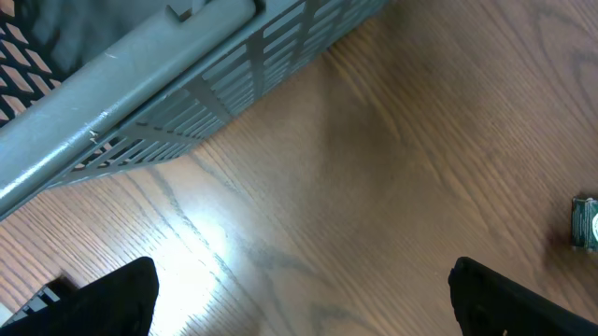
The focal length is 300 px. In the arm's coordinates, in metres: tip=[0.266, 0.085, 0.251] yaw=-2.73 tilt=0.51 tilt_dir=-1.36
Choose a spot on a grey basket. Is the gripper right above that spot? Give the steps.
Grey basket: pixel (171, 77)
Spot straight below the gripper: (275, 207)
Gap right in the image ≈ -0.047 m
Gap up in the image ≈ 0.069 m
Image right, in the arm's axes = (cos(yaw), sin(yaw)) = (cos(-2.73), sin(-2.73)) = (-0.916, -0.400)
Image up, in the arm's axes = (-sin(yaw), cos(yaw)) = (0.400, -0.916)
Move = gap right × image right + gap up × image up = -0.047 × (-0.916, -0.400) + 0.069 × (0.400, -0.916) = (0.071, -0.044) m
Goal = tip + move = (0.266, 0.085) + (0.071, -0.044) = (0.337, 0.041) m
Length of the move = √(0.071² + (-0.044)²) = 0.084 m
Lined up (within 0.02 m)? 0.084 ≥ 0.02, so no
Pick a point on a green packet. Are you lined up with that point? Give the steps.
Green packet: pixel (584, 211)
Spot straight below the gripper: (275, 207)
Gap right in the image ≈ 0.379 m
Gap up in the image ≈ -0.003 m
Image right, in the arm's axes = (cos(yaw), sin(yaw)) = (cos(-2.73), sin(-2.73)) = (-0.916, -0.400)
Image up, in the arm's axes = (-sin(yaw), cos(yaw)) = (0.400, -0.916)
Move = gap right × image right + gap up × image up = 0.379 × (-0.916, -0.400) + (-0.003) × (0.400, -0.916) = (-0.348, -0.149) m
Goal = tip + move = (0.266, 0.085) + (-0.348, -0.149) = (-0.082, -0.064) m
Length of the move = √((-0.348)² + (-0.149)²) = 0.379 m
Lined up (within 0.02 m)? 0.379 ≥ 0.02, so no
